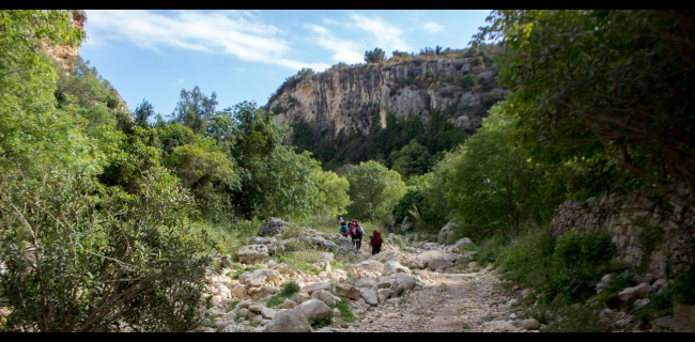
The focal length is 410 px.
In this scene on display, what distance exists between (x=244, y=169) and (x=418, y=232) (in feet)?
47.7

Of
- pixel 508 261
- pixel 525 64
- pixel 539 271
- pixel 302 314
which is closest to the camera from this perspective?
pixel 525 64

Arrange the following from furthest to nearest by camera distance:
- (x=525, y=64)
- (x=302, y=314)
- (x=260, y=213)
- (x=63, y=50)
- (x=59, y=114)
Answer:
(x=63, y=50), (x=260, y=213), (x=59, y=114), (x=302, y=314), (x=525, y=64)

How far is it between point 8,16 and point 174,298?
7.37 meters

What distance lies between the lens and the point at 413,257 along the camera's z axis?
15.4m

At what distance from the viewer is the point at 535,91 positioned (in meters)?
4.49

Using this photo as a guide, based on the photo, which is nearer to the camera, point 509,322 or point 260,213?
point 509,322

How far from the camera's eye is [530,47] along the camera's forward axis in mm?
4086

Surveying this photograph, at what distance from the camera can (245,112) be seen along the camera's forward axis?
22828 millimetres

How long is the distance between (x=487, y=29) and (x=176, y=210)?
4.52 meters

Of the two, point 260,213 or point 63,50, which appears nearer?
point 260,213

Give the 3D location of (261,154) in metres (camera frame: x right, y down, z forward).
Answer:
(-4.79, -0.92, 22.88)

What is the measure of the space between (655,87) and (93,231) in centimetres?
570

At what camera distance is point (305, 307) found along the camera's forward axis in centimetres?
627

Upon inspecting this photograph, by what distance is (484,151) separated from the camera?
663 inches

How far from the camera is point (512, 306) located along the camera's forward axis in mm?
7031

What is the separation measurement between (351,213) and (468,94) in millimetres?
42244

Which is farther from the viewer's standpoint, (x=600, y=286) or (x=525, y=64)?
(x=600, y=286)

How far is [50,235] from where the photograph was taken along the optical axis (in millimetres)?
4379

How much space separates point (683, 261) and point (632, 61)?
3237mm

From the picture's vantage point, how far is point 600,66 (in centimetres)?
348

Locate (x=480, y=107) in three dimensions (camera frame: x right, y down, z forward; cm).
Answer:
(2405, -1149, 7425)

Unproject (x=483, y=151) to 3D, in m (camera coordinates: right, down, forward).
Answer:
(5.59, -0.81, 16.86)
